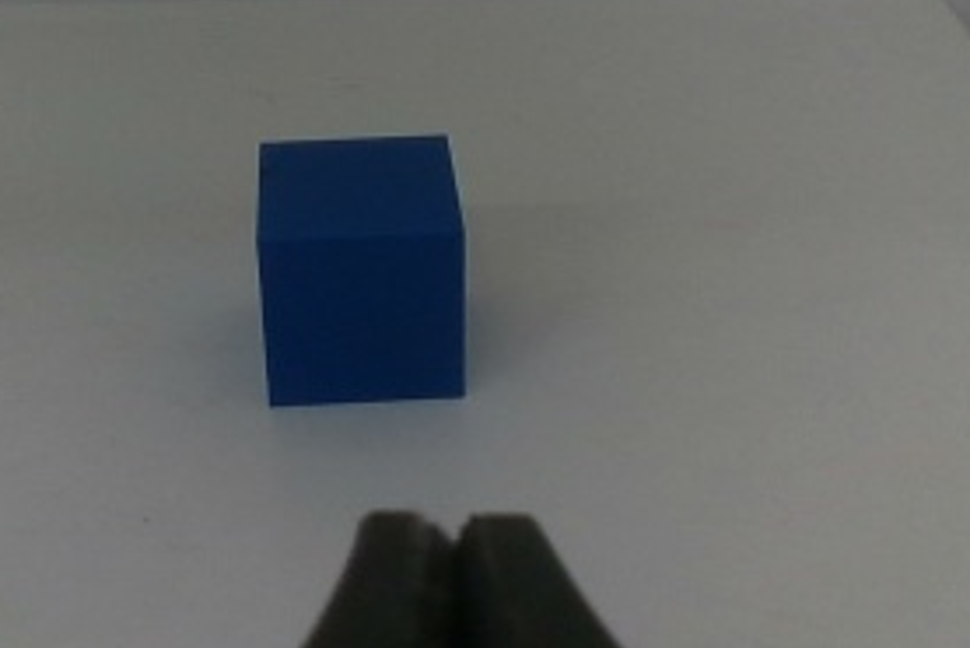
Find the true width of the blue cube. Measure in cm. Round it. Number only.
5
